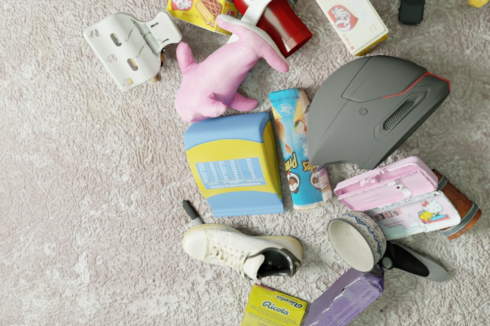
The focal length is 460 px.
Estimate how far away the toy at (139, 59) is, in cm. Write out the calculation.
Edges: (133, 28), (133, 87)
True size parallel to the image plane ~ 11.6 cm
Apparent size = 87 - 28 = 59 px
Distance = focal length * true size / apparent size = 460 * 11.6 / 59 = 90.4 cm
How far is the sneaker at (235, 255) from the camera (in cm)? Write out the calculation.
Edges: (182, 242), (301, 263)
True size parallel to the image plane ~ 23.5 cm
Apparent size = sqrt((301 - 182)**2 + (263 - 242)**2) = 121 px
Distance = focal length * true size / apparent size = 460 * 23.5 / 121 = 89.3 cm
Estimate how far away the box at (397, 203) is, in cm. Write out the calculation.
Edges: (346, 206), (437, 176)
True size parallel to the image plane ~ 17.4 cm
Apparent size = sqrt((437 - 346)**2 + (206 - 176)**2) = 96 px
Distance = focal length * true size / apparent size = 460 * 17.4 / 96 = 83.4 cm
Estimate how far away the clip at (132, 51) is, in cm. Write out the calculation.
Edges: (103, 65), (174, 22)
True size parallel to the image plane ~ 14.8 cm
Apparent size = sqrt((174 - 103)**2 + (65 - 22)**2) = 83 px
Distance = focal length * true size / apparent size = 460 * 14.8 / 83 = 82.0 cm
